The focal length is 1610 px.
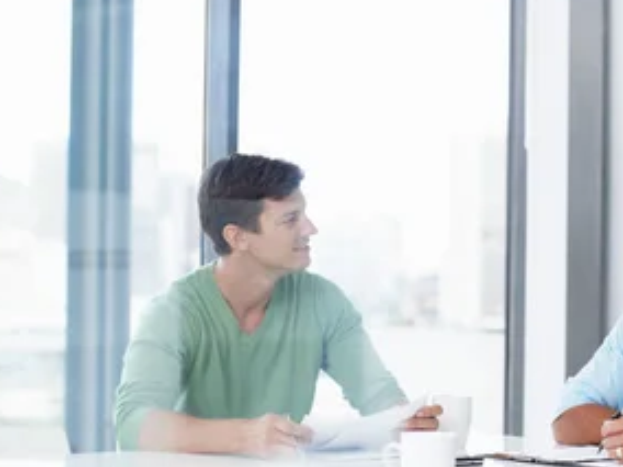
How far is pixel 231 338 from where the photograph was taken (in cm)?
282

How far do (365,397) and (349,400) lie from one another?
0.09 ft

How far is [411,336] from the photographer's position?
414cm

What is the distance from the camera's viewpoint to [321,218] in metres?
3.96

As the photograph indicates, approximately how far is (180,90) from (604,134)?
48.3 inches

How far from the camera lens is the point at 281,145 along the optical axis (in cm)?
392

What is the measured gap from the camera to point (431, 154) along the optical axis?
423 cm

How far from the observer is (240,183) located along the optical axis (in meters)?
3.07

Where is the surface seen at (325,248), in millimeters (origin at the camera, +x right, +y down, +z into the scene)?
(35, 38, 3953)

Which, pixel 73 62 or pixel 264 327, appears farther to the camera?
pixel 73 62

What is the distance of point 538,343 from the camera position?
440 centimetres

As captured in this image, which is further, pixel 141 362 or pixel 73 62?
pixel 73 62

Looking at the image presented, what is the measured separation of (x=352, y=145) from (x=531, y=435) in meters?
0.97

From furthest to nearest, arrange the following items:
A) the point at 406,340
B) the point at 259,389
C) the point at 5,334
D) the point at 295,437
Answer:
1. the point at 406,340
2. the point at 5,334
3. the point at 259,389
4. the point at 295,437

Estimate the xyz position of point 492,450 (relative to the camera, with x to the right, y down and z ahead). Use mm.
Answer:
(289, 347, 2552)

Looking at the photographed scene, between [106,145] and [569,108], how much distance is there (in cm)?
139

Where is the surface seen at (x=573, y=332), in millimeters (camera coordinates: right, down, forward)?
(703, 265, 4280)

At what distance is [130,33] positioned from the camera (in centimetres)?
359

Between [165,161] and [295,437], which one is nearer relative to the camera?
[295,437]

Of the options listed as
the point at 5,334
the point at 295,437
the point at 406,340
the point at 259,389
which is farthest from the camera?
the point at 406,340

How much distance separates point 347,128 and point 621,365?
135 centimetres

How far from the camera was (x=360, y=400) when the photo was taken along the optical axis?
9.35 ft

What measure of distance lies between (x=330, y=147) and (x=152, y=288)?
656mm
